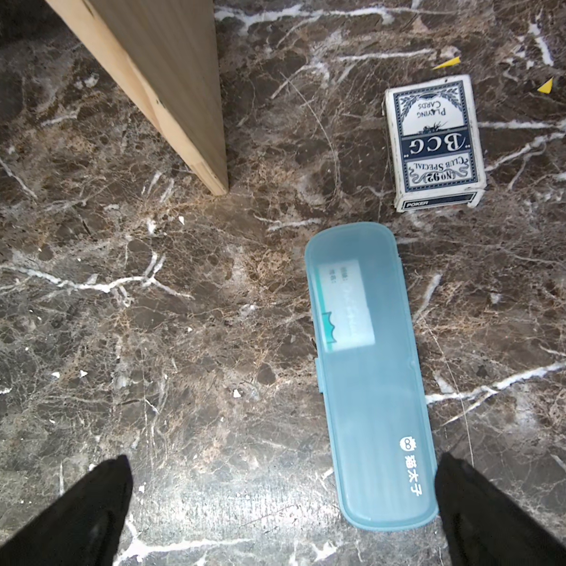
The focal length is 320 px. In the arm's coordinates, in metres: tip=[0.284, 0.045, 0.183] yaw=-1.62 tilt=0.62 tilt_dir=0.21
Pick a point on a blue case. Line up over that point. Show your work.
Blue case: pixel (366, 362)
Where the gripper would land: (317, 388)
Error right in the image ≈ 0.038 m
Error up in the image ≈ 0.020 m
Image right, in the arm's axes = (cos(yaw), sin(yaw)) = (cos(-1.62), sin(-1.62)) = (-0.049, -0.999)
Image up, in the arm's axes = (-sin(yaw), cos(yaw)) = (0.999, -0.049)
Move = error right * image right + error up * image up = 0.038 * (-0.049, -0.999) + 0.020 * (0.999, -0.049) = (0.018, -0.039) m
Goal = tip + move = (0.284, 0.045) + (0.018, -0.039) = (0.302, 0.006) m
Distance to move = sqrt(0.018^2 + (-0.039)^2) = 0.043 m
Lined up to begin with (within 0.02 m)? 0.043 >= 0.02, so no
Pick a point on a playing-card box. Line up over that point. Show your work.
Playing-card box: pixel (432, 124)
Where the gripper would land: (317, 388)
Error right in the image ≈ 0.094 m
Error up in the image ≈ 0.197 m
Image right, in the arm's axes = (cos(yaw), sin(yaw)) = (cos(-1.62), sin(-1.62)) = (-0.049, -0.999)
Image up, in the arm's axes = (-sin(yaw), cos(yaw)) = (0.999, -0.049)
Move = error right * image right + error up * image up = 0.094 * (-0.049, -0.999) + 0.197 * (0.999, -0.049) = (0.192, -0.104) m
Goal = tip + move = (0.284, 0.045) + (0.192, -0.104) = (0.476, -0.059) m
Distance to move = sqrt(0.192^2 + (-0.104)^2) = 0.218 m
Lined up to begin with (within 0.02 m)? 0.218 >= 0.02, so no
